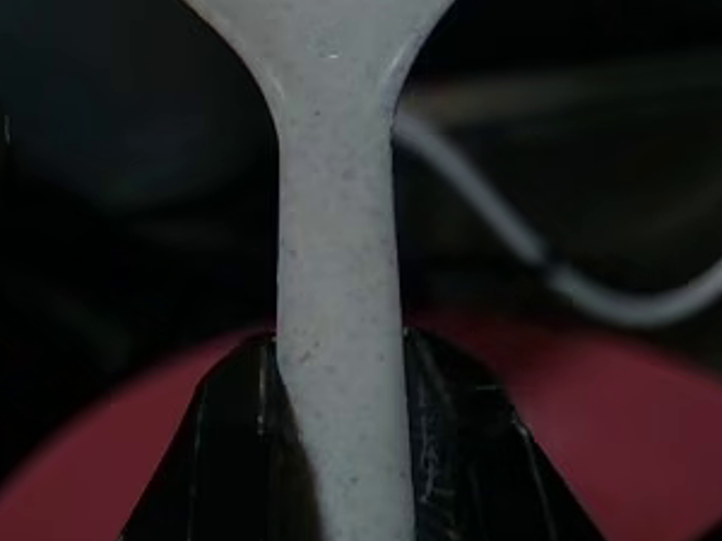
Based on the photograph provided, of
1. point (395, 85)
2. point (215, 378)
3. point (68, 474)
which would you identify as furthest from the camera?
point (68, 474)

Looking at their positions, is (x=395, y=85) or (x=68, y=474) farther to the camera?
(x=68, y=474)

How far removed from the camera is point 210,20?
0.414ft

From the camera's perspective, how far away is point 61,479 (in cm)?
22.6

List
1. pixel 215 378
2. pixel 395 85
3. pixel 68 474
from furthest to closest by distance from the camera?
pixel 68 474 > pixel 395 85 > pixel 215 378

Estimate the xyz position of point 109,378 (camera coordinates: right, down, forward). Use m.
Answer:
(-0.072, 0.032, 0.270)

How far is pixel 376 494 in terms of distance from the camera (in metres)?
0.09

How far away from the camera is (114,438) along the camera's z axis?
0.24 m

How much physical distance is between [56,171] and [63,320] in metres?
0.09

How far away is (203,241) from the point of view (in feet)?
1.14

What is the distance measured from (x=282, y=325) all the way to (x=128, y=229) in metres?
0.27

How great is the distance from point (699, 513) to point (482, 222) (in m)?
0.26

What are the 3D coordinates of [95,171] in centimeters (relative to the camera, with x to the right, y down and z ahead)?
(-10.0, -3.6, 35.4)

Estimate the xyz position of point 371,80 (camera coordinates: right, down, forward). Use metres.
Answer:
(0.001, -0.023, 0.118)

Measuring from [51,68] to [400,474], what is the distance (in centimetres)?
28.0

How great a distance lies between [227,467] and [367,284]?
0.098ft

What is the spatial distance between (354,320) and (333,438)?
13 mm

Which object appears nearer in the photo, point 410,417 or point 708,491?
point 410,417

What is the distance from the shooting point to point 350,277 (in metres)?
0.10

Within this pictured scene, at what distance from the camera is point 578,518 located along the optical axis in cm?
7.9

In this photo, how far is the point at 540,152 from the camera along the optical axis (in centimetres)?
48.3

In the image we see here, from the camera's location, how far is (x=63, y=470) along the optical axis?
0.23 metres
